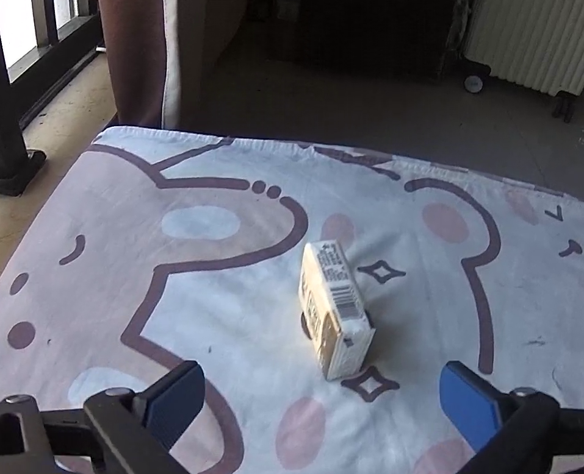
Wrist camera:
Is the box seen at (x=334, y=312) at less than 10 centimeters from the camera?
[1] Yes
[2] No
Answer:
2
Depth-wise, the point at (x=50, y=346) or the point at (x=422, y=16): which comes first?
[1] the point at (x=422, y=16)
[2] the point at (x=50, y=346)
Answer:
2
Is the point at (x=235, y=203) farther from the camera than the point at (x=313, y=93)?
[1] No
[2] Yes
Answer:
1
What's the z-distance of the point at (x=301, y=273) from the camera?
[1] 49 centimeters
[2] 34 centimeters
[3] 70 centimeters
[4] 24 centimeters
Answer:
2
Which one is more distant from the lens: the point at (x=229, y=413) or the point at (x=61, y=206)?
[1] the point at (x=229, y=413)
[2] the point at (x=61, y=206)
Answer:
2
